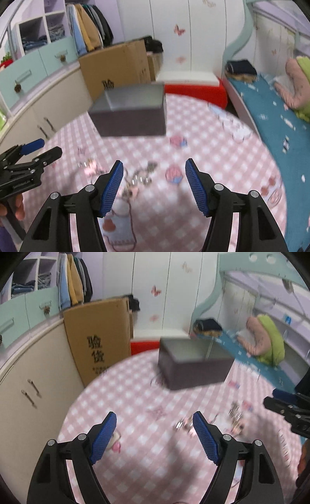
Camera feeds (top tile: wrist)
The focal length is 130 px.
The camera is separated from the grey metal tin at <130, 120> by 22.1 centimeters.
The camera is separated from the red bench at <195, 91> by 117.7 centimeters.
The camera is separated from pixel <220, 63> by 122.4 centimeters.
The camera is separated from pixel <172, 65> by 138.7 centimeters.
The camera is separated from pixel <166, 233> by 11.8 centimeters.
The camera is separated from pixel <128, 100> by 22.5 centimeters.
